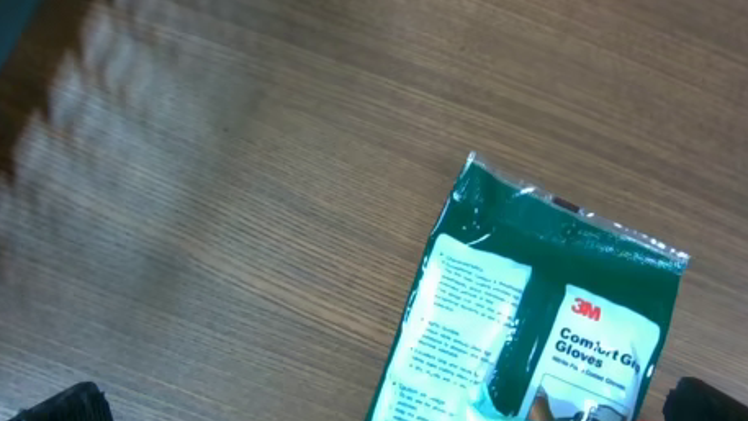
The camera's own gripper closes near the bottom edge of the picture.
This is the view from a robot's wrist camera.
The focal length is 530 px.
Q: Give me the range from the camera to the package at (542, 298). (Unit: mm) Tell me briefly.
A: That's 271 mm.
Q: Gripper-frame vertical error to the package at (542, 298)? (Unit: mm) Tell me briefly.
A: It's 81 mm down.
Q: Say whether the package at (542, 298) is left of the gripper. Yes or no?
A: No
